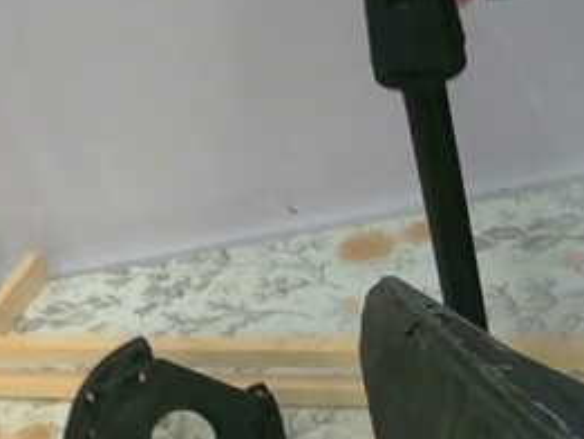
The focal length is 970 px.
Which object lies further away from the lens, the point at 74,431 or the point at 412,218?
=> the point at 412,218
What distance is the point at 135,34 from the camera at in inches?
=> 26.2 inches
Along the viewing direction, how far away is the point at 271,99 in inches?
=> 27.2 inches
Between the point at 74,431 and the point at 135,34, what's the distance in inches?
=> 12.3 inches
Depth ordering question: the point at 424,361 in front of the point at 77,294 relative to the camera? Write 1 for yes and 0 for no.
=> 1
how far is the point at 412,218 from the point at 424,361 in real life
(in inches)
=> 22.9 inches
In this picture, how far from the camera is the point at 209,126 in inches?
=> 27.6 inches
